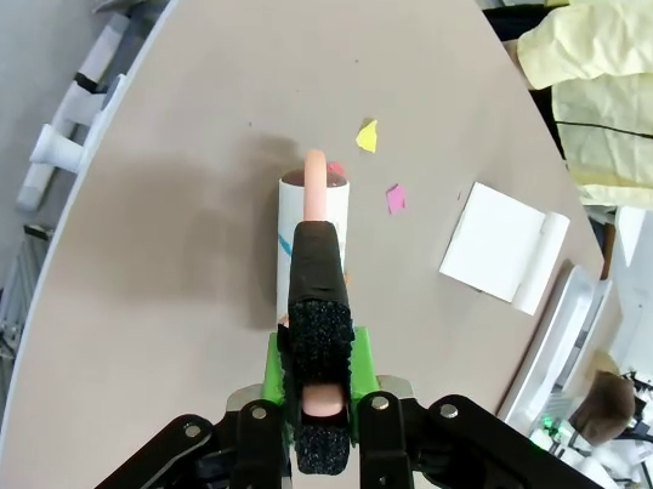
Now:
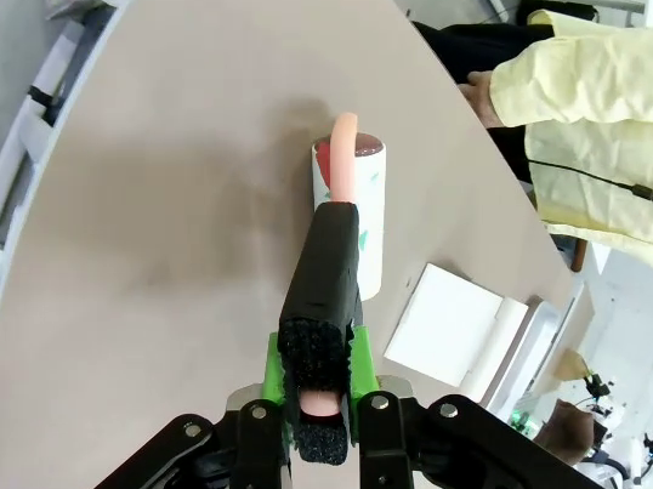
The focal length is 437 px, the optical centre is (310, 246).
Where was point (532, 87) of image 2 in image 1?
[554, 47]
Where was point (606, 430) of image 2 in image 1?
[644, 403]
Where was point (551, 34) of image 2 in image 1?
[567, 5]
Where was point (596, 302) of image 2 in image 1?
[624, 305]
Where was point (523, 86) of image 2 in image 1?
[546, 47]
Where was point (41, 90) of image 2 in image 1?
[87, 76]
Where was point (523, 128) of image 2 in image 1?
[550, 90]
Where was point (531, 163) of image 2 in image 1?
[559, 124]
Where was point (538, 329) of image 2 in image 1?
[573, 302]
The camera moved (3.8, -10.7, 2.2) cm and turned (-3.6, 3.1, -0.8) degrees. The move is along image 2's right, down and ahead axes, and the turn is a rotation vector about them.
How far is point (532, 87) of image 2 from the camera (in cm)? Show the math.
In image 1: (554, 47)
Lens distortion: too large to triangulate
Depth by eye ≈ 48.9 cm
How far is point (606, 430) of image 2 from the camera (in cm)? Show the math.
In image 1: (644, 403)
Lens distortion: too large to triangulate
Depth by eye ≈ 83.2 cm
